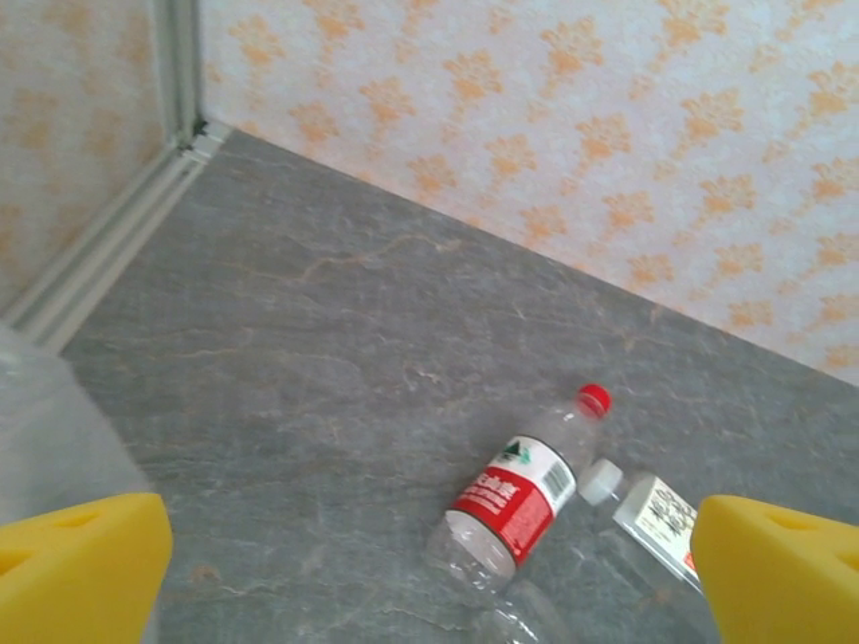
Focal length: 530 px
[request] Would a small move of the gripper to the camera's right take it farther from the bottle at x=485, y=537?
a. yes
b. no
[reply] b
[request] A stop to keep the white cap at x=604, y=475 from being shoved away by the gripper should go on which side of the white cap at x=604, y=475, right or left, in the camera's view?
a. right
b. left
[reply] a
